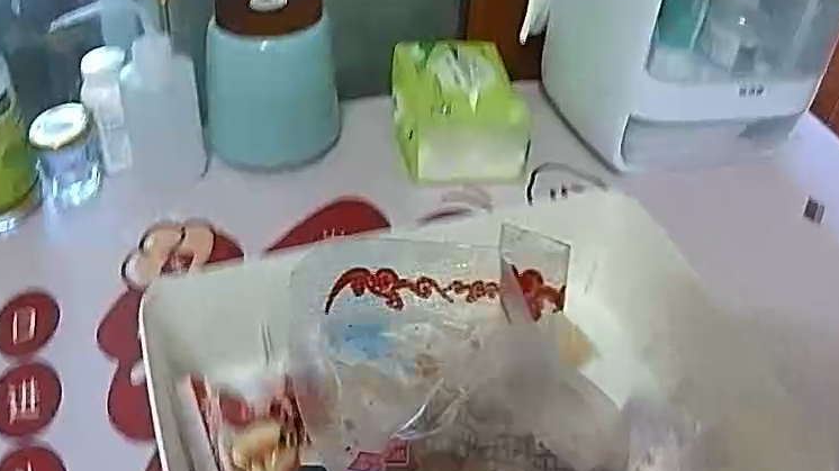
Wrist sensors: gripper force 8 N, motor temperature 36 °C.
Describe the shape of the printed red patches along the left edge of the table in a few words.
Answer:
Round, like circles
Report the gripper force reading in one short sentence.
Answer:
The gripper force is 8 N.
Planning a pinch grasp: is the green tissue pack at (457,106) narrower than the 2 inches finger gap? Return JSON.
Answer:
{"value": false}
What is the direct line distance between the white tray at (721,404) and the green tissue pack at (457,106) (inches)? Return JSON.
Answer:
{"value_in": 11.8}
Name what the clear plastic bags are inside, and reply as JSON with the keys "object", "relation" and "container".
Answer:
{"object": "clear plastic bags", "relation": "in", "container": "white tray"}
Say the depth of the teal canister at (271,78). In inches, please. Return JSON.
Answer:
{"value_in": 19.2}
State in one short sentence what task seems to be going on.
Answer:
The robot seems to be handling packaged items in a bin on the table.
In terms of depth, which comes first from the camera: the green tissue pack at (457,106) or the white tray at (721,404)? Return JSON.
Answer:
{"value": "white tray"}
